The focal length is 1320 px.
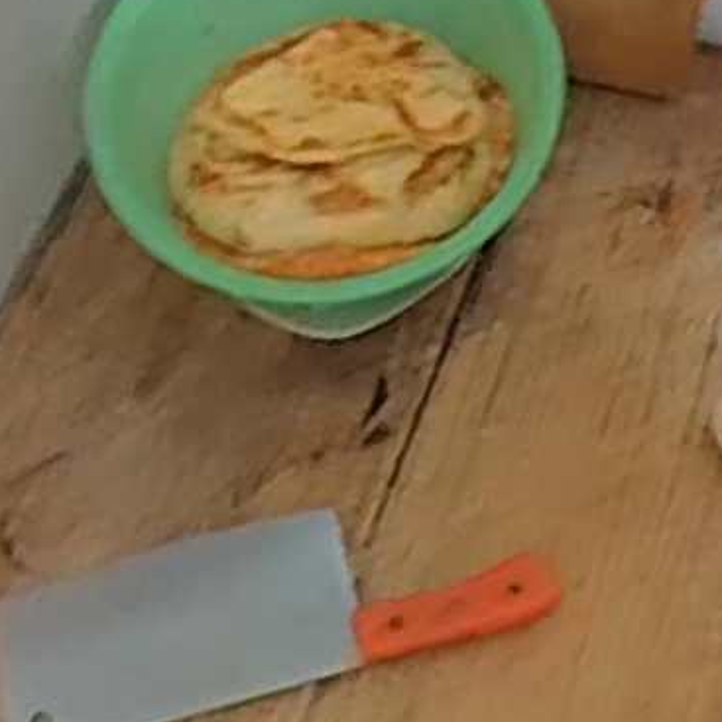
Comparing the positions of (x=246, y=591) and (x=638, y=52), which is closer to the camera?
(x=246, y=591)

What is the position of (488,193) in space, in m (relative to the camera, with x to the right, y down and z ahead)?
(0.064, -0.083, 0.656)

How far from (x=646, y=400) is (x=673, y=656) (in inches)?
5.22

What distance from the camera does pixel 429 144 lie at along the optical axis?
653mm

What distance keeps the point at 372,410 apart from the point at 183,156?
6.36 inches

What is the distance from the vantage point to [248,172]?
0.663 m

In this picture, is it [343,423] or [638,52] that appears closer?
[343,423]

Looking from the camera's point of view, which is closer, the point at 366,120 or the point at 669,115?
the point at 366,120

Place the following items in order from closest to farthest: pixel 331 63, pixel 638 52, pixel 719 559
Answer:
1. pixel 719 559
2. pixel 331 63
3. pixel 638 52

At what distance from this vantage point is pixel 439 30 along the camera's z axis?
0.712 metres

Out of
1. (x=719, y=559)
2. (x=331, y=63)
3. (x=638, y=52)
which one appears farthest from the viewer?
(x=638, y=52)

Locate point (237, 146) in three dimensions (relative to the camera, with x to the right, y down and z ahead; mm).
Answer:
(-61, -107, 668)

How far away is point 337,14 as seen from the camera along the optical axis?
72.4 cm

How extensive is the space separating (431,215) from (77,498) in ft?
0.754

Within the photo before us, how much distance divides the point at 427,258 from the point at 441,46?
0.136 metres

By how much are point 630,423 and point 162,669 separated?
0.849ft

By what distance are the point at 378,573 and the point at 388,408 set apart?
0.304 ft

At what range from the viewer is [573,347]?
689 mm

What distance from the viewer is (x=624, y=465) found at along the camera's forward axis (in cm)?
65.4

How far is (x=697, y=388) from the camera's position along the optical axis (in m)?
0.674

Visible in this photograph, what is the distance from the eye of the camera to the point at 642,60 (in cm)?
76.3

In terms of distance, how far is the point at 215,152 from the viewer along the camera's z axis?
67.4cm

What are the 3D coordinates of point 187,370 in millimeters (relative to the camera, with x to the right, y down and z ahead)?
(-91, 5, 707)
